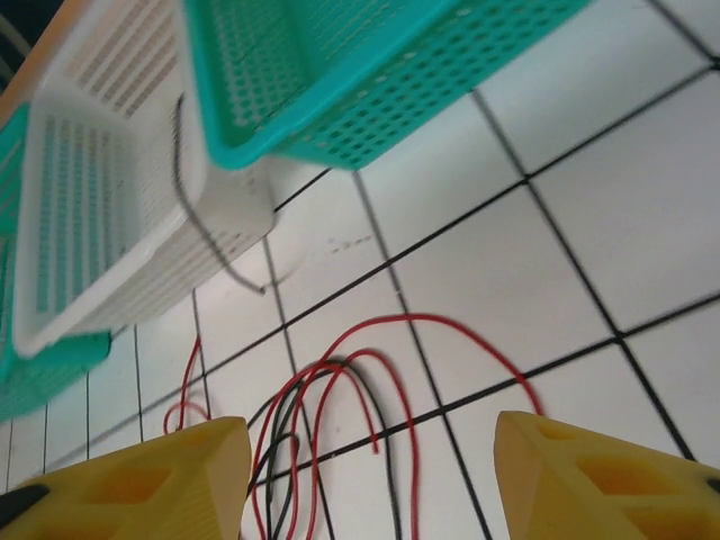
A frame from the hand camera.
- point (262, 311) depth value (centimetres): 36
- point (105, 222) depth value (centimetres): 48
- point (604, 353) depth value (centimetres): 21
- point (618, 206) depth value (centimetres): 22
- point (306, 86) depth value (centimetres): 37
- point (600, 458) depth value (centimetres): 7
